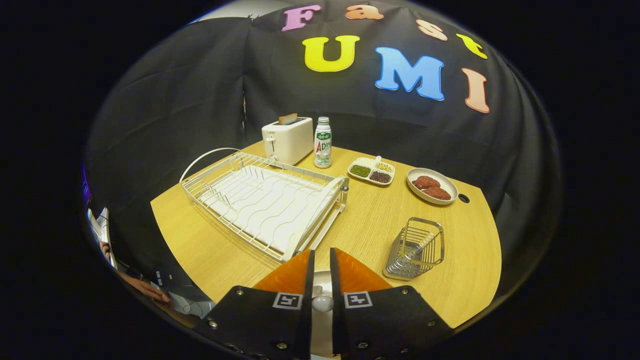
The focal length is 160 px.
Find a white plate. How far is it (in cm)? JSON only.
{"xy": [363, 161], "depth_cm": 61.6}
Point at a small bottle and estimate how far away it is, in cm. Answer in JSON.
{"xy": [323, 139], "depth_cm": 51.1}
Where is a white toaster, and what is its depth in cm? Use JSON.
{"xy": [287, 139], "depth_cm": 49.6}
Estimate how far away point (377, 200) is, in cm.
44.4
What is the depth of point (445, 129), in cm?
60.3
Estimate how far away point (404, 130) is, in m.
0.693
